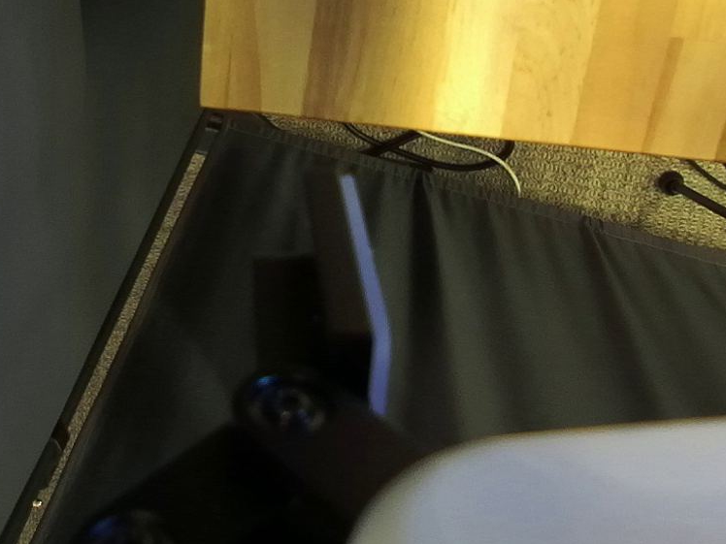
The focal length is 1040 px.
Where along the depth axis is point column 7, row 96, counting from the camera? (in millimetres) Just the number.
532
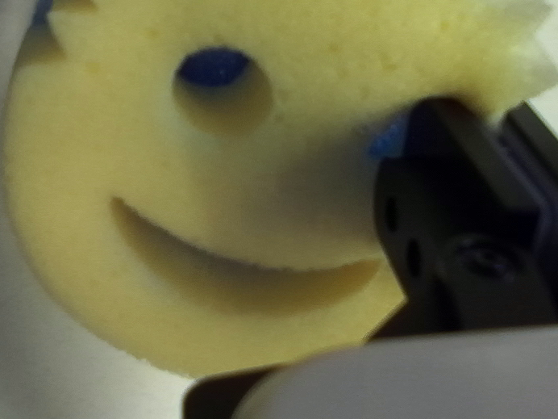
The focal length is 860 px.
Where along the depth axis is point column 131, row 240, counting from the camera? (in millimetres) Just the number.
166
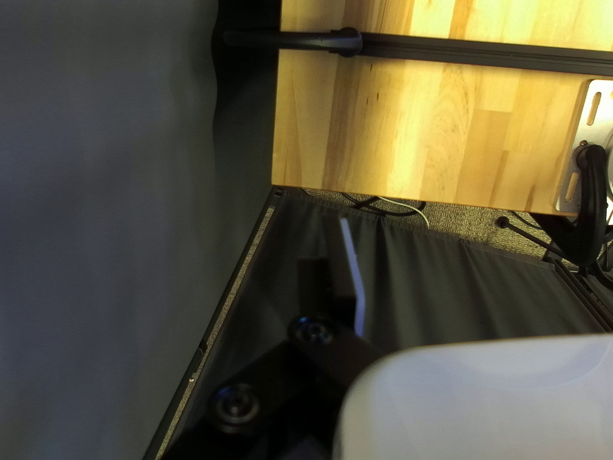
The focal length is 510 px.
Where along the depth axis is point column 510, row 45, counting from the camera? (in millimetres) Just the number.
465
